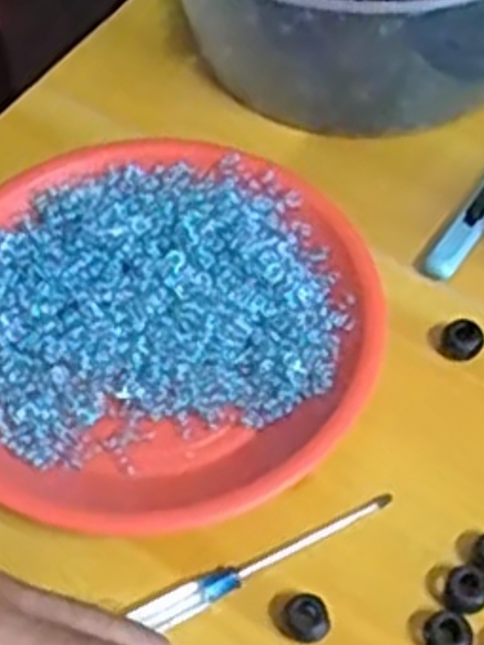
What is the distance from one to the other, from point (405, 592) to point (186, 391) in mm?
119

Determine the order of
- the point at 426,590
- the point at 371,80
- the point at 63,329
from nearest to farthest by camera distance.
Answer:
the point at 426,590
the point at 63,329
the point at 371,80

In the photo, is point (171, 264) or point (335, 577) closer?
point (335, 577)

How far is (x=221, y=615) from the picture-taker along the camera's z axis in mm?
421

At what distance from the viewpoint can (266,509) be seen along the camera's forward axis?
0.451 meters

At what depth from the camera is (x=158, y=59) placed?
1.966 feet

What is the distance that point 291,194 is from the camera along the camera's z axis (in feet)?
1.666

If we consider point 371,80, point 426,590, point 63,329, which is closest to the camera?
point 426,590

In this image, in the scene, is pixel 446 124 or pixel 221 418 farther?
pixel 446 124

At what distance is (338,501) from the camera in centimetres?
45.1

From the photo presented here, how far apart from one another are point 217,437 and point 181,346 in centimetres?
4.1

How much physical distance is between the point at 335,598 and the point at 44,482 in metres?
0.123

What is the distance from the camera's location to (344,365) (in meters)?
0.459

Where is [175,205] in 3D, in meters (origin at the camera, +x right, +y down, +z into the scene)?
(-0.029, -0.051, 0.502)

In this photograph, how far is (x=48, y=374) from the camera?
470 millimetres

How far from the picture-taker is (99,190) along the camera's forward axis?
50.9cm

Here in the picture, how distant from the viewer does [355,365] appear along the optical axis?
17.90 inches

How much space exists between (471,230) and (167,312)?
0.476 feet

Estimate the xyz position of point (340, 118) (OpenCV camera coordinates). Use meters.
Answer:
(0.047, -0.098, 0.549)

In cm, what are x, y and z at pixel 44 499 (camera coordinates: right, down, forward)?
(-7.8, 7.0, 44.3)

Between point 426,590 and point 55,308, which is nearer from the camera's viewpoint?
point 426,590

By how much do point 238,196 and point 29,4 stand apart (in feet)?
0.625

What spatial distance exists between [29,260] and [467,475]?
0.207 m
